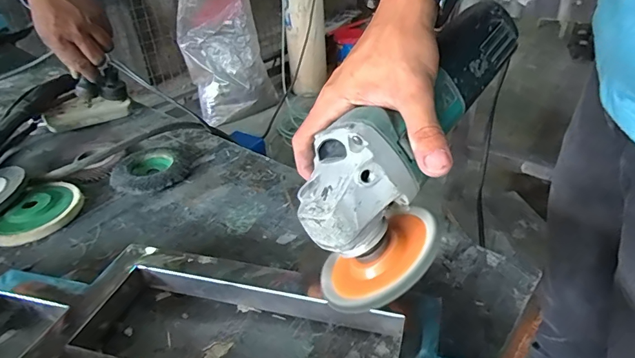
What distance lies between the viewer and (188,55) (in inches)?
86.75

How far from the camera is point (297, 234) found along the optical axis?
0.415 m

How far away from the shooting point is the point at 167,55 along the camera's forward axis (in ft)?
7.713

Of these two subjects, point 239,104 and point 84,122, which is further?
point 239,104

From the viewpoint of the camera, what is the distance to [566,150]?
0.496m

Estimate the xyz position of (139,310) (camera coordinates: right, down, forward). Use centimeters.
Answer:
(-14.8, 11.0, 35.0)

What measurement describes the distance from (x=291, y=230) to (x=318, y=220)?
0.503ft

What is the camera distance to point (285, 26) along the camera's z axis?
2247mm

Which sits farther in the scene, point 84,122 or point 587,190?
point 84,122

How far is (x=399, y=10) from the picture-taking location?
0.947 ft

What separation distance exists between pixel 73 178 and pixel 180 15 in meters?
1.815

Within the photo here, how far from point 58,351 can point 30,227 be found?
7.64 inches

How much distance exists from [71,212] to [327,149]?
0.309m

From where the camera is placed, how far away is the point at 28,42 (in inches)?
41.64

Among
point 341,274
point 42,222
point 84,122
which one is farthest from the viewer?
point 84,122

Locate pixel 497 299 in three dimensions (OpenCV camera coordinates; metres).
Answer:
(0.144, 0.096, 0.336)

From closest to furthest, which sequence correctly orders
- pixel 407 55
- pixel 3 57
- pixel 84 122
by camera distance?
pixel 407 55 < pixel 84 122 < pixel 3 57

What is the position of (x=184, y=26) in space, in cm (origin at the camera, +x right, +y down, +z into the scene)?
(-67.5, -77.3, 213.5)

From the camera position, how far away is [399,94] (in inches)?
10.92

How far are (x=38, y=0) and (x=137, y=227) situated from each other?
357 millimetres

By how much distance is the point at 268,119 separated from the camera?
2363 mm

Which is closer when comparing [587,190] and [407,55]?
[407,55]

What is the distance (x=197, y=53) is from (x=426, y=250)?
215.5 centimetres
